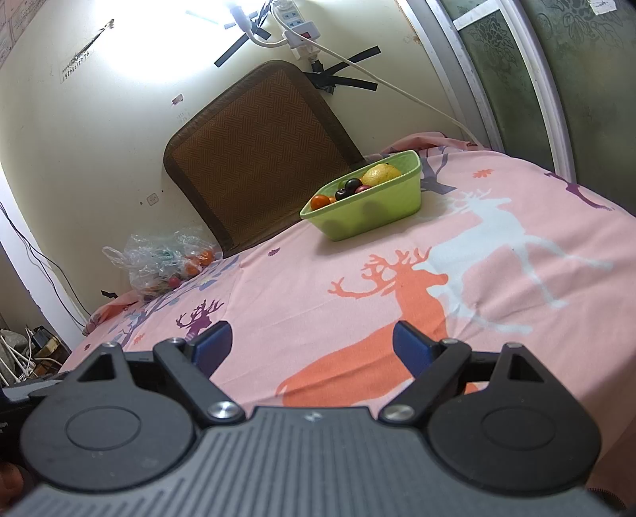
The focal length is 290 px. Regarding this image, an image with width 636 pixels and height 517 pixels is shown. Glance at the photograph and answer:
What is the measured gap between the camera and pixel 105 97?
0.56m

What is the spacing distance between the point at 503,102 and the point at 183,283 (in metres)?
0.80

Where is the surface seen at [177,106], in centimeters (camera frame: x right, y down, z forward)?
(-31.4, -34.8, 58.3)

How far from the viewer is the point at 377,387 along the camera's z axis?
0.18 metres

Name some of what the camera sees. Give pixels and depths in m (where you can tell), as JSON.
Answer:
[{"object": "yellow fruit", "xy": [380, 174]}, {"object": "clear plastic bag", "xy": [163, 265]}, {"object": "green basket", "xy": [370, 217], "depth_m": 0.359}]

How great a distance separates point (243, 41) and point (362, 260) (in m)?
0.56

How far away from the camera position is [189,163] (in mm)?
626

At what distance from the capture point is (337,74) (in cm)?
55.2

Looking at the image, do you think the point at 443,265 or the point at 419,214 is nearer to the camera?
the point at 443,265

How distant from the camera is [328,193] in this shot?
50.4 cm

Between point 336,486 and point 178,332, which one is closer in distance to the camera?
point 336,486

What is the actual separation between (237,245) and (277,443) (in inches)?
25.96

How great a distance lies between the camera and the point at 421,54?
52.2 cm

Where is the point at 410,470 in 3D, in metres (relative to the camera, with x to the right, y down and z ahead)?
(0.016, 0.034, 0.036)

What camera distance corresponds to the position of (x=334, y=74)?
0.55 meters

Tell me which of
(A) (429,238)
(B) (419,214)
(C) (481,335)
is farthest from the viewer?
(B) (419,214)

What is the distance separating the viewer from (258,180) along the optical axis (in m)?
0.64

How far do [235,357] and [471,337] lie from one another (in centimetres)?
21.4
